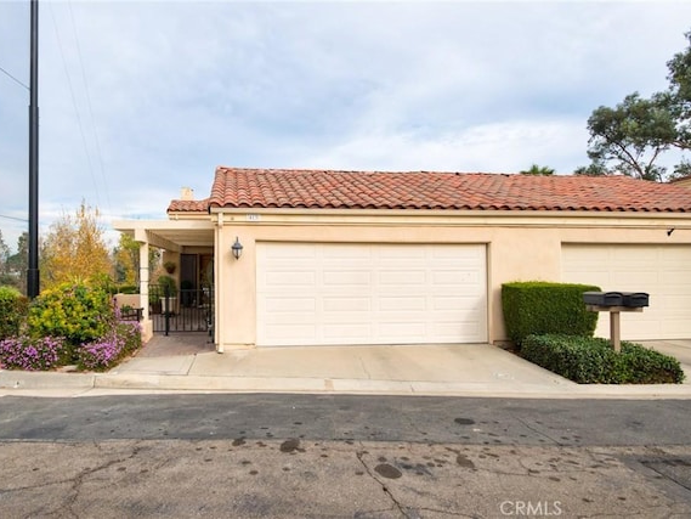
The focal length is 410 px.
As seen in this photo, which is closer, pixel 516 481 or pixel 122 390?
pixel 516 481

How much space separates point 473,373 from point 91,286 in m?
7.32

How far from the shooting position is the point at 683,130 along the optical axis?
23638mm

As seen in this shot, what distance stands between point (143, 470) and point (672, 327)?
11280 millimetres

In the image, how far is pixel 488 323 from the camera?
29.8ft

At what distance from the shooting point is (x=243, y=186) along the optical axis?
10295mm

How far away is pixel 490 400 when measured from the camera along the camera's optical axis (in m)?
5.62

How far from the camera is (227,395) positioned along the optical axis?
5.73m

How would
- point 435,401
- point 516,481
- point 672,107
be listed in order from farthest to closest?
point 672,107, point 435,401, point 516,481

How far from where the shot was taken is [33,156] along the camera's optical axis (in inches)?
322

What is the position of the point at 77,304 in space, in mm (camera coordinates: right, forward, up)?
(-4705, 7252, -787)

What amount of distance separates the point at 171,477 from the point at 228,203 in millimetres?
5991

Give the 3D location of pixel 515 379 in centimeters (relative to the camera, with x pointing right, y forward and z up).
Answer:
(277, 659, -196)

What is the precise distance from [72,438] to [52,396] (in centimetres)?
199

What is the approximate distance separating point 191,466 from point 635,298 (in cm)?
696

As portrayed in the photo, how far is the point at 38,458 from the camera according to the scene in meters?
3.69

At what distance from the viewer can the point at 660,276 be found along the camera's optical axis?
955 cm

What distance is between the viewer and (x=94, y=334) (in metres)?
7.16

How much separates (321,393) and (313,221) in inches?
156

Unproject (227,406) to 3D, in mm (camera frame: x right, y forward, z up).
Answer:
(-1480, 5164, -1849)

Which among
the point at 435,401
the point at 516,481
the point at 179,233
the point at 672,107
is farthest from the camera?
the point at 672,107

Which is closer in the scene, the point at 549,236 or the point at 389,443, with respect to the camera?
the point at 389,443

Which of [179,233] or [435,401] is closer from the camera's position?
[435,401]
